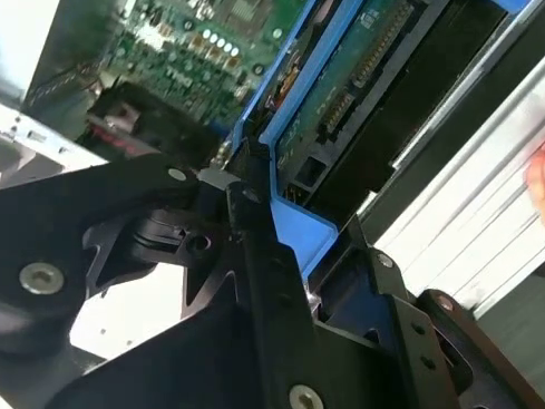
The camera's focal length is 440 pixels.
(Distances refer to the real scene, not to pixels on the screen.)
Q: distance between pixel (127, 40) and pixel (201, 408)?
Straight line: 410 millimetres.

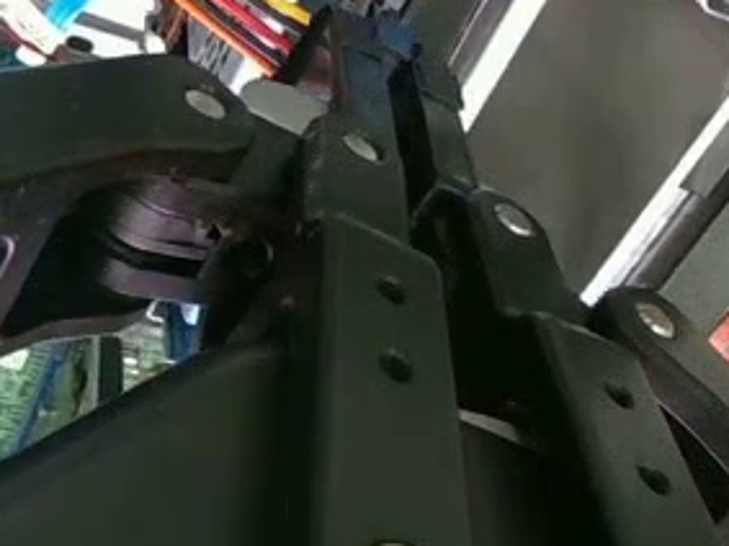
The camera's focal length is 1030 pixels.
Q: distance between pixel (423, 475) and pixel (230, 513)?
Straight line: 14 millimetres.

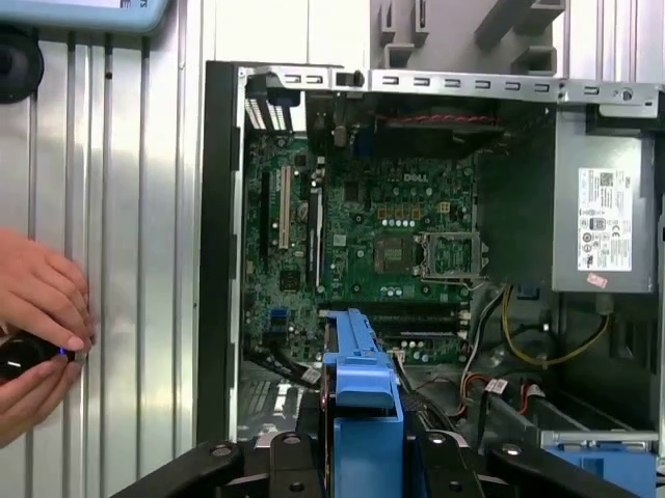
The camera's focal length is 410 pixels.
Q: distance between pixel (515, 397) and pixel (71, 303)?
Straight line: 457 millimetres.

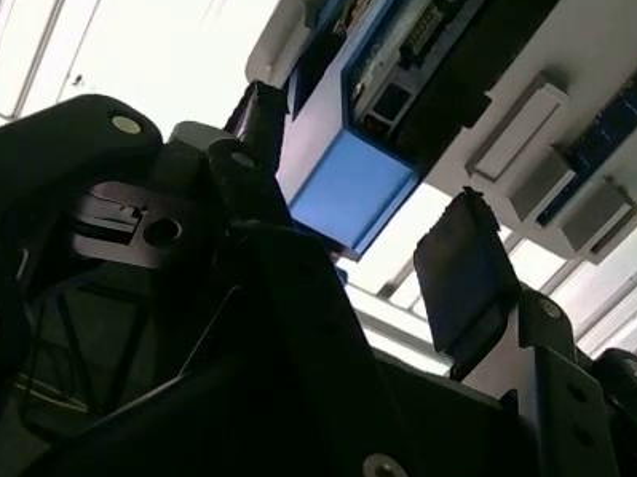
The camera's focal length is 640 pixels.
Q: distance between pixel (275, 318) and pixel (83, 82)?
Straight line: 263 millimetres.

